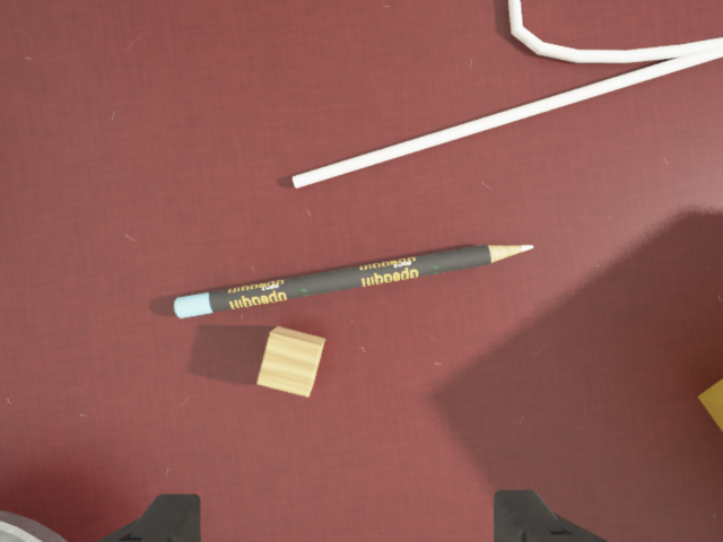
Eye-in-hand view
Straight-line distance, the pen at x=342, y=279 to the cube at x=290, y=361, in centimetres? Roughly is fine. Answer in a sentence.
=> The distance from the pen at x=342, y=279 to the cube at x=290, y=361 is 4 cm.
Given 10 cm, is the pen at x=342, y=279 nearer the camera than that? (yes/no)
=> No
At what distance from the camera does the cube at x=290, y=361 appear, in centimetres? Roughly is fine. Answer in a sentence.
=> Looking through the camera, the cube at x=290, y=361 is about 20 cm away.
